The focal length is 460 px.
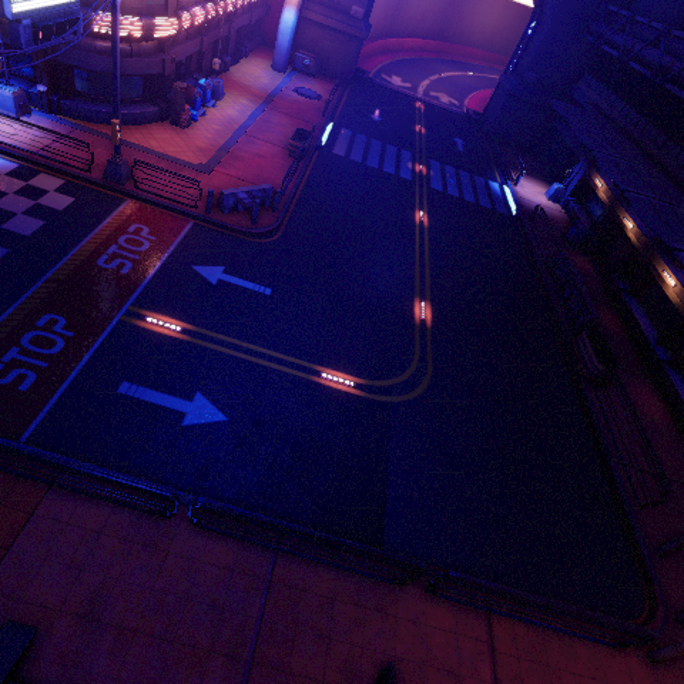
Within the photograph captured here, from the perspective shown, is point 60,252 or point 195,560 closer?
point 195,560

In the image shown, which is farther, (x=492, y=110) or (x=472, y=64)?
(x=472, y=64)

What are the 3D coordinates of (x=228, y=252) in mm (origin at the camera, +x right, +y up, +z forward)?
(-4347, 3426, 17020)

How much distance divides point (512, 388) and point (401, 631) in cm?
946

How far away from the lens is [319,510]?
37.3 ft

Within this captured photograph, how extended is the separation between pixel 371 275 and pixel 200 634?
13604 mm

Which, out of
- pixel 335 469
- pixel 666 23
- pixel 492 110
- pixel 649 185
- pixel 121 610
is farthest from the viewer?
pixel 492 110

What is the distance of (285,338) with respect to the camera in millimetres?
14925

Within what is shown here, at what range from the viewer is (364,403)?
14.1 m

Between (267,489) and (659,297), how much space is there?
20.3m

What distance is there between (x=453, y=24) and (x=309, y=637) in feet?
230

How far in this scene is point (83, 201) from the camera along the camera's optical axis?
53.9ft

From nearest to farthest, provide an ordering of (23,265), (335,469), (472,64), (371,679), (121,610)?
(121,610), (371,679), (335,469), (23,265), (472,64)

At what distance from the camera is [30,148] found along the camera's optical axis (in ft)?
56.8

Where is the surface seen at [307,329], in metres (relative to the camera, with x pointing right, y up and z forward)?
(-1.23, 0.45, 15.51)

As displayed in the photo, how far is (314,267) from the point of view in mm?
18081

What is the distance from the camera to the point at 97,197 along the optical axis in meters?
16.9

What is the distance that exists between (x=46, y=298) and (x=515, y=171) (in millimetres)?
31661

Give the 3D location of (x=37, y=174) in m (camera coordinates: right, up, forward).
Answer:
(-11.70, 6.45, 16.68)

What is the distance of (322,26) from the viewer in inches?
1334

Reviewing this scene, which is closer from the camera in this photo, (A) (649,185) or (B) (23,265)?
(B) (23,265)

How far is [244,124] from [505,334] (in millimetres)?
18083

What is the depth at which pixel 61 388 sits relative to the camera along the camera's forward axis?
1132 cm
